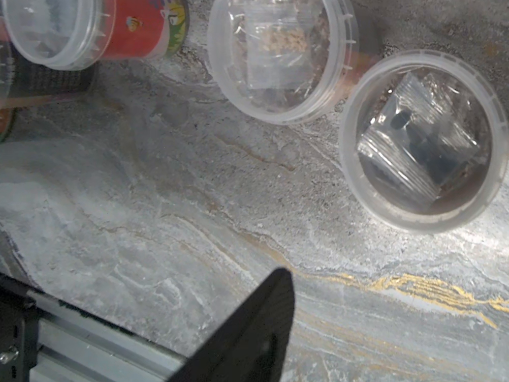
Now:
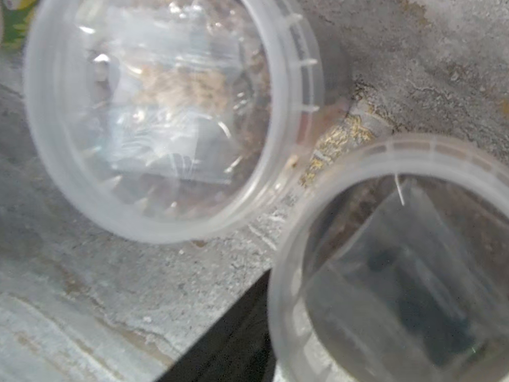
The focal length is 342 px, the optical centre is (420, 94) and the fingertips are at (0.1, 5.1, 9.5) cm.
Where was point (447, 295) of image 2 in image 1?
[439, 139]
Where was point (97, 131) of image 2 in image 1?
[240, 72]
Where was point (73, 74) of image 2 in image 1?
[227, 41]
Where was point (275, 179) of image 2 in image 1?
[333, 83]
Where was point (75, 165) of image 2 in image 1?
[232, 89]
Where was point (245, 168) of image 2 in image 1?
[317, 78]
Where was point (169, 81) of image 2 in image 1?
[276, 36]
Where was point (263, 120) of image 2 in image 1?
[326, 54]
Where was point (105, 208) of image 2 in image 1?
[248, 110]
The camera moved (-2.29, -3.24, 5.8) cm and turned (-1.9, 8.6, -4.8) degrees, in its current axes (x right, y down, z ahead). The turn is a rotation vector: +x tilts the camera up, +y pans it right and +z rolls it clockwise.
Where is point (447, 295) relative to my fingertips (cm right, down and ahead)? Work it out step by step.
Same point in image 1: (439, 139)
Lens distortion: small
Without the rotation = (439, 139) rotated by (1.9, -8.6, 4.8) degrees = (384, 127)
Shift in y = 127 − 295 = -168 px
Pixels from centre = 127 − 94 = 33 px
Depth = (focal length × move down − pixels from centre × move ahead) / shift = (342 × (-3.24) − 33 × 5.8) / (-168) = (-1108.08 − 191.4) / (-168) = -1299.48 / (-168) = 7.7 cm
Right of the camera ≈ 0.6 cm
Down from the camera ≈ 4.2 cm
Offset = (right, down, depth) − fingertips = (0.6, 4.2, 7.7) − (0.1, 5.1, 9.5) = (0.5, -0.9, -1.8) cm
Would the fingertips close on that exact spot? maybe
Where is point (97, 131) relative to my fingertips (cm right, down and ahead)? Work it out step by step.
Same point in image 1: (240, 72)
Lens distortion: small
Without the rotation = (240, 72) rotated by (1.9, -8.6, 4.8) degrees = (171, 39)
Shift in y = 39 − 131 = -92 px
Pixels from centre = 39 − 94 = -55 px
Depth = (focal length × move down − pixels from centre × move ahead) / shift = (342 × (-3.24) − (-55) × 5.8) / (-92) = (-1108.08 − (-319)) / (-92) = -789.08 / (-92) = 8.6 cm
Right of the camera = (x − centre x) × depth / focal length = (97 − 420) × 8.6 / 342 = -8.1 cm
Down from the camera = (y − centre y) × depth / focal length = (131 − 94) × 8.6 / 342 = 0.9 cm
Offset = (right, down, depth) − fingertips = (-8.1, 0.9, 8.6) − (0.1, 5.1, 9.5) = (-8.2, -4.2, -0.9) cm
Would the fingertips close on that exact spot? no
